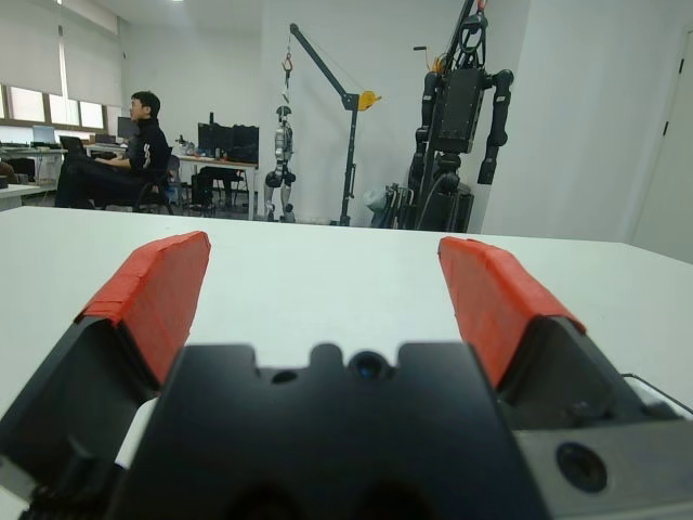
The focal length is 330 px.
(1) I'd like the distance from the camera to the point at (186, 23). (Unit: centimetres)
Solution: 301.4 centimetres.
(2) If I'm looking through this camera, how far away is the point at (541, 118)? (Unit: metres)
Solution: 1.755 metres.
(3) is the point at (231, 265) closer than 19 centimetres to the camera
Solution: No.
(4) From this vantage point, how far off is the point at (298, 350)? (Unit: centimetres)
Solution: 24.9 centimetres.
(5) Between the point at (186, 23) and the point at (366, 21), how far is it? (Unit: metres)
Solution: 2.041 metres.
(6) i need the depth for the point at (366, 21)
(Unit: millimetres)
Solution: 1957 millimetres.
